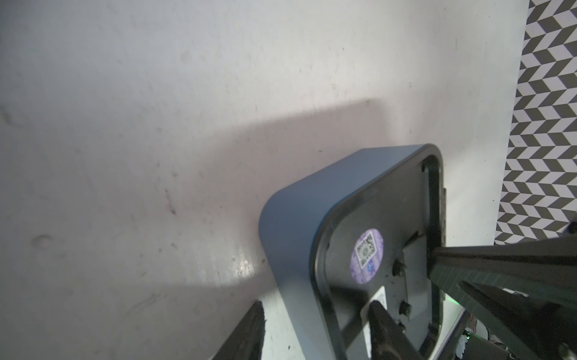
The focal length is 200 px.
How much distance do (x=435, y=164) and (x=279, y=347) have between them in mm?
130

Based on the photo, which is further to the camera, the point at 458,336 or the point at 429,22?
the point at 458,336

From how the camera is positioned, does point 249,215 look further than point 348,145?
No

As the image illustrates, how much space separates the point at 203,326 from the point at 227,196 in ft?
0.172

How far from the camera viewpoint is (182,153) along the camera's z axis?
7.3 centimetres

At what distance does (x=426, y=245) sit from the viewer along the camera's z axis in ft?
0.427

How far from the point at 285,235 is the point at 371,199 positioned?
0.040m

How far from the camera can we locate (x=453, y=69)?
0.213m

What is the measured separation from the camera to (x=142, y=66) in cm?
6.3

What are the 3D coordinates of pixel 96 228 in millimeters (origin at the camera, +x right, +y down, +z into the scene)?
(-61, 13, 62)

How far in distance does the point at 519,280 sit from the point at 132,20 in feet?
0.597

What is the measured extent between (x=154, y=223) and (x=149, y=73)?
4.7 cm

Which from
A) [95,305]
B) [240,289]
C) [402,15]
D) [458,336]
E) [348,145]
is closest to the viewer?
[95,305]

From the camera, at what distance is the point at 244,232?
3.58 inches

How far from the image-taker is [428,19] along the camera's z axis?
0.548 ft

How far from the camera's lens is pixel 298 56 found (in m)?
0.095

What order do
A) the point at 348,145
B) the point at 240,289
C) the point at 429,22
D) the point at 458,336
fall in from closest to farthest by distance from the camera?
the point at 240,289, the point at 348,145, the point at 429,22, the point at 458,336

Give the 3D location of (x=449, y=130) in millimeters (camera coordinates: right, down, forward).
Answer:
(171, -57, 226)

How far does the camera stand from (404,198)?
0.351ft

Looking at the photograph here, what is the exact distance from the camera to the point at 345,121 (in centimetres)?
11.9

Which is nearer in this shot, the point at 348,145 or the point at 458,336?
the point at 348,145

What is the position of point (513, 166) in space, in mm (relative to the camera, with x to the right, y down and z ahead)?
(526, -41, 487)

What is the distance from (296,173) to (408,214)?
0.066 m
